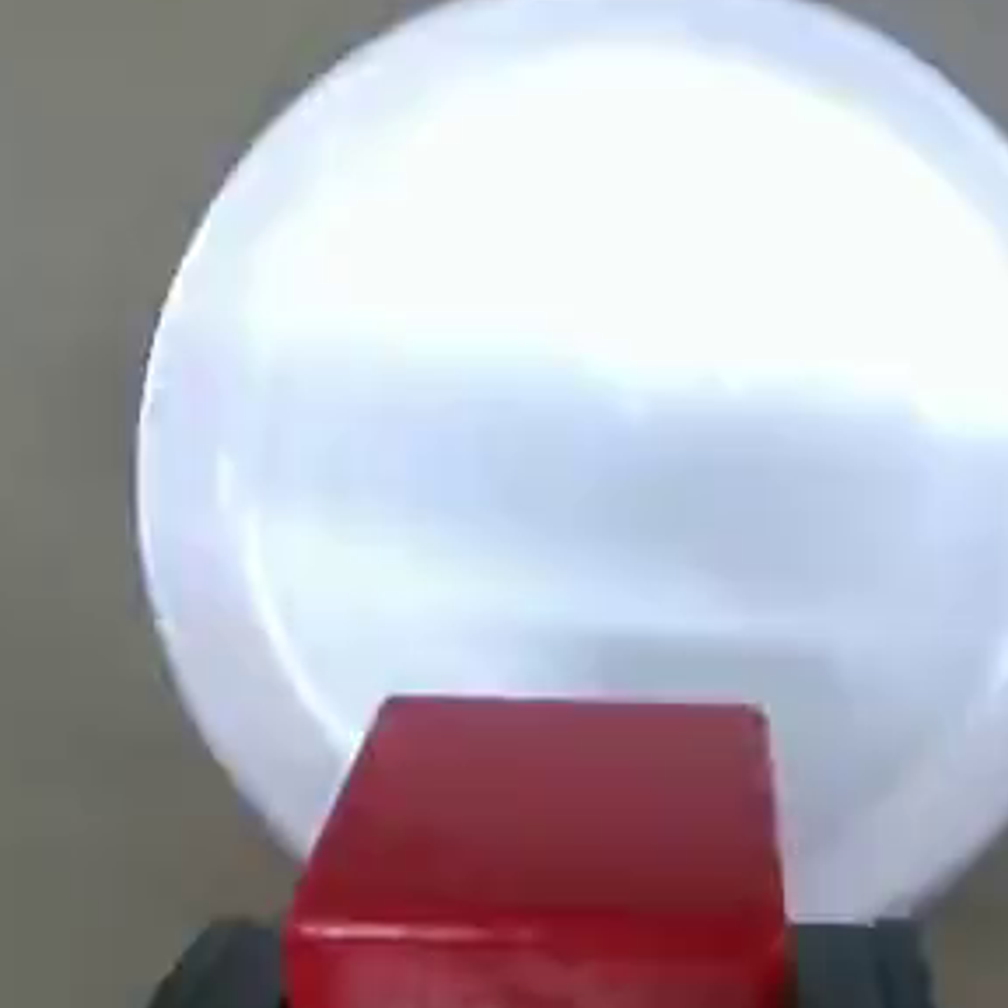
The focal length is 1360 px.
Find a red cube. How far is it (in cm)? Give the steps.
Location: (533, 988)
Edge pixels: (287, 992), (784, 1006)
Size in pixels = sqrt((784 - 287)^2 + (1006 - 992)^2) = 497 px
True size ≈ 4.4 cm
Distance from the camera = focal length * true size / size in pixels = 1360 * 4.4 / 497 = 12.0 cm
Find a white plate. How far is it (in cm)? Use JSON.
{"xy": [631, 362], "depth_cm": 25.5}
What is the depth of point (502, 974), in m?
0.119
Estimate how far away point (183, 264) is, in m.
0.256
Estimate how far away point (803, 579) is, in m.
0.255
